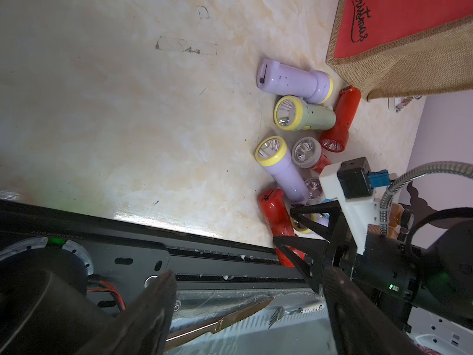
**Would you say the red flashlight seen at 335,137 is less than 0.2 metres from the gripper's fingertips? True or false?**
false

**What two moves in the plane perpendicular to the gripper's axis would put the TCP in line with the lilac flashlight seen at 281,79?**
0.044 metres to the right / 0.071 metres up

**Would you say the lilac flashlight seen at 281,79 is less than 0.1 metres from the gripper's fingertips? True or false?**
false

